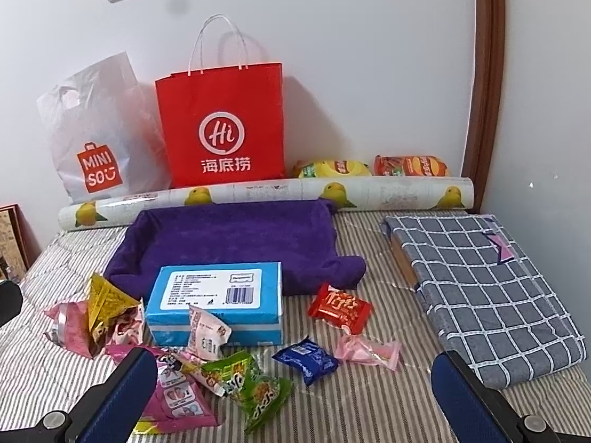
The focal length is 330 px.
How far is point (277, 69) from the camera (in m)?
0.50
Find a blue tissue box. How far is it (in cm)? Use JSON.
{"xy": [216, 308], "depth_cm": 34.4}
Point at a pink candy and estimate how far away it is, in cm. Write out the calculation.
Pixel: (368, 351)
Endpoints: (337, 346), (400, 356)
Size in pixels = sqrt((400 - 337)**2 + (356 - 346)**2) = 64 px
True size ~ 7.0 cm
Distance = focal length * true size / size in pixels = 330 * 7.0 / 64 = 36.1 cm
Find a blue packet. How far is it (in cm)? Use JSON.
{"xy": [306, 360], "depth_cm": 33.6}
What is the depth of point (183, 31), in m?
0.54
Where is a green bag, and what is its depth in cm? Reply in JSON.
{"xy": [257, 391], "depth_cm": 28.3}
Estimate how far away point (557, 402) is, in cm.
27.4
